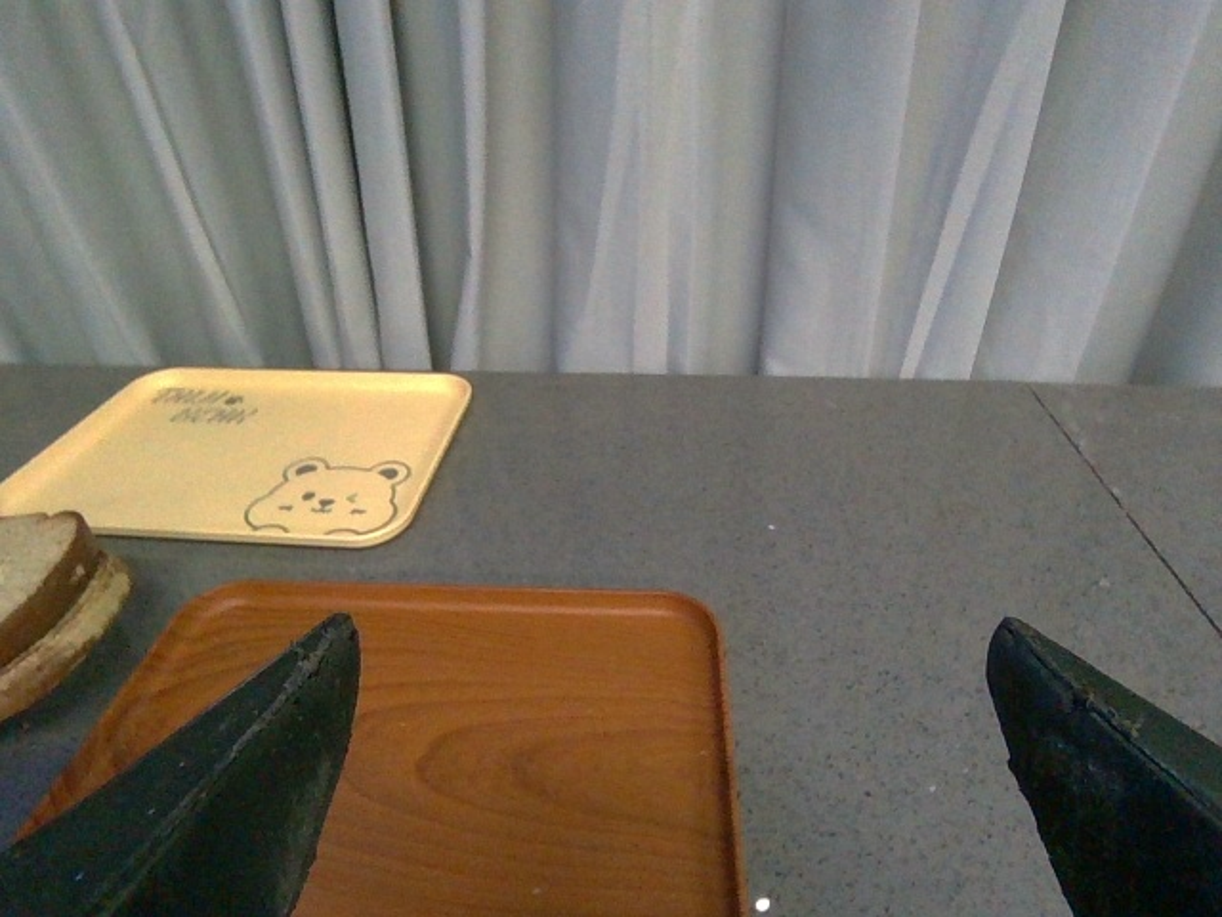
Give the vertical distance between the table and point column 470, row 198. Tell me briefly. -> Its height is 0.163 m.
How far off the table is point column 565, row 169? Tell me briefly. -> It's 0.184 m up.
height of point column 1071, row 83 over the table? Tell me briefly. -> Its height is 0.251 m.
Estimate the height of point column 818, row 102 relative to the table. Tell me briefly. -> It's 0.238 m up.
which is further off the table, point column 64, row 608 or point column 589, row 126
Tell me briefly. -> Point column 589, row 126 is higher.
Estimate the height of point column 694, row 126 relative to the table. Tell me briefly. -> It's 0.216 m up.
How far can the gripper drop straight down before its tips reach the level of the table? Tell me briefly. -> I'd estimate 0.244 m.
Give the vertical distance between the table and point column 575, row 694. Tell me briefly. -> It's 0.000 m up.
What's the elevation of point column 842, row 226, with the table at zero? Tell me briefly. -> It's 0.149 m up.
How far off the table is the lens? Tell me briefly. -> The camera is at 0.318 m.
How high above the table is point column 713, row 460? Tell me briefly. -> Its height is 0.000 m.
